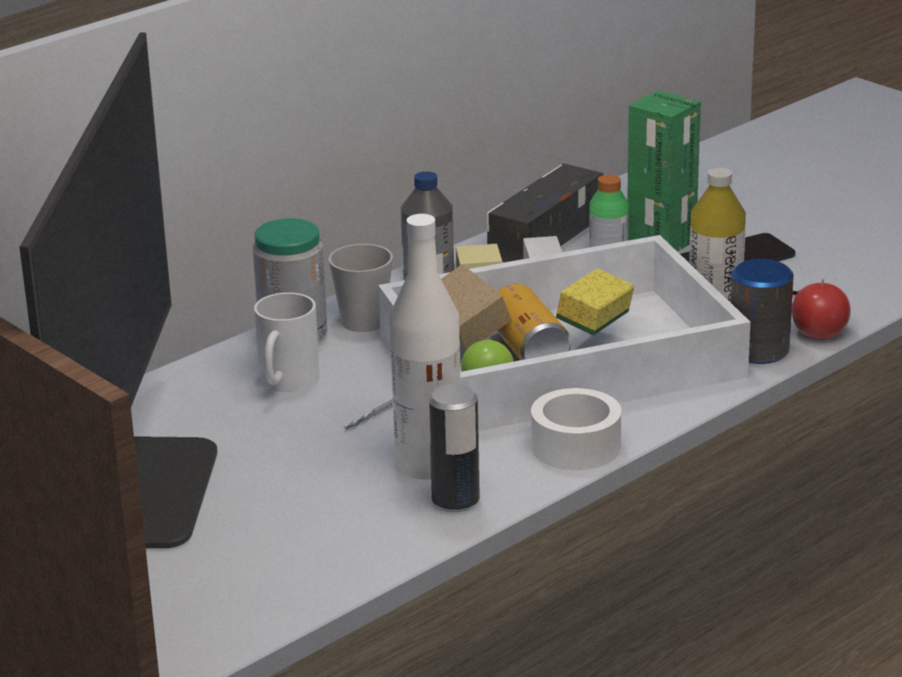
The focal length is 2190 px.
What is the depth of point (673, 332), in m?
2.571
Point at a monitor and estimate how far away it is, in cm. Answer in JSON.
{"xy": [116, 283], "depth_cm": 233.1}
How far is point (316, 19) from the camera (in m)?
2.964
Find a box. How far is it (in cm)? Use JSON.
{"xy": [543, 210], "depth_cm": 290.1}
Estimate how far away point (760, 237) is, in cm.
295.1
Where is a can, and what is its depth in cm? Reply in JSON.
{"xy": [764, 306], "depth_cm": 261.3}
